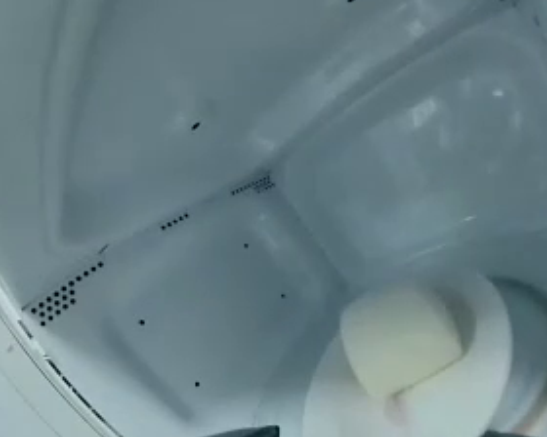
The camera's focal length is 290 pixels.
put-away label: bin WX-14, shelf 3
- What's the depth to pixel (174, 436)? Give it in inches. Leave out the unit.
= 7.2
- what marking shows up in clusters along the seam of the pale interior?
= small dark round dots, like holes
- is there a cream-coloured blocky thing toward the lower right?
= yes, there is
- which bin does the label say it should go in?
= bin WX-14
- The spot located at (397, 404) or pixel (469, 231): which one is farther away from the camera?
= pixel (469, 231)
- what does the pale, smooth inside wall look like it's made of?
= it looks like smooth painted metal or hard plastic.
